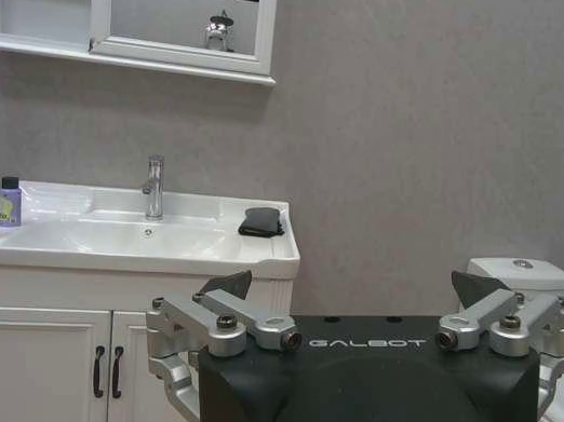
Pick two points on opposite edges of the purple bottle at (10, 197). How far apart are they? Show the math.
Actual span ≈ 12.8 cm
Edges: (10, 176), (10, 227)
Span in pixels = 227 − 176 = 51 px
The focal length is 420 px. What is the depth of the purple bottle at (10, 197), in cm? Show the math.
Distance = focal length × actual span ÷ span in pixels = 420 × 12.8 ÷ 51 = 105.4 cm
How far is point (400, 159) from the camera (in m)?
1.385
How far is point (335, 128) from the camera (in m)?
1.335
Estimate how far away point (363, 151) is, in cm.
136.1
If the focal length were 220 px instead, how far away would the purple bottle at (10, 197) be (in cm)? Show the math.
Distance = focal length × actual span ÷ span in pixels = 220 × 12.8 ÷ 51 = 55.2 cm
